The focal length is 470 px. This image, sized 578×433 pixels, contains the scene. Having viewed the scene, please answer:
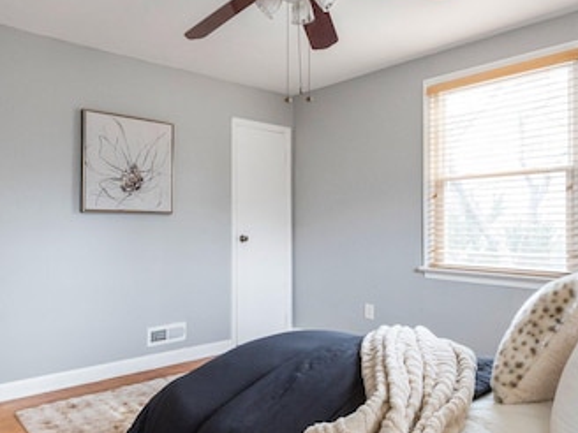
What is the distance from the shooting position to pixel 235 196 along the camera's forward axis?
163 inches

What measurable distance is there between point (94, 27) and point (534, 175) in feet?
9.86

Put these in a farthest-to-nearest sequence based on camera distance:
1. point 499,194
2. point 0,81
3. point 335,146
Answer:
point 335,146 > point 499,194 > point 0,81

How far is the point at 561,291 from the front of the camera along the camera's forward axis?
145 centimetres

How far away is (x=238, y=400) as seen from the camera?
133 cm

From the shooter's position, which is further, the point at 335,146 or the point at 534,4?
the point at 335,146

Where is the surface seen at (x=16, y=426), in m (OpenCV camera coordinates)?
(-1.55, 1.19, 2.47)

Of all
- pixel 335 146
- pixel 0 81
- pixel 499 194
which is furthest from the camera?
pixel 335 146

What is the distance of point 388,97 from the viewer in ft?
12.7

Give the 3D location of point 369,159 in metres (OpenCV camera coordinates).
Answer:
(0.64, -0.48, 4.00)

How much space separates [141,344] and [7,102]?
198 centimetres

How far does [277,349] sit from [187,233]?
7.44 ft

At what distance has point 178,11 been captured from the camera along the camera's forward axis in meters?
2.74

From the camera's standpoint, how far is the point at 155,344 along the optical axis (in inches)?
142

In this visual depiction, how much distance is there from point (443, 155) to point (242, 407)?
9.18 feet

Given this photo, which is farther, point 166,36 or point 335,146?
point 335,146

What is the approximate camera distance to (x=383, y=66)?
385cm

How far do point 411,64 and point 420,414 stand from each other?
3088 millimetres

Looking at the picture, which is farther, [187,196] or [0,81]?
[187,196]

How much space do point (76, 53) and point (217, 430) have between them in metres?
2.93

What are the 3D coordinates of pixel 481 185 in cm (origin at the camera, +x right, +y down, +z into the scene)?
(131, -21, 340)

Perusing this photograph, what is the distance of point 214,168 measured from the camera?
3992mm

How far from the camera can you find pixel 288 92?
4464mm
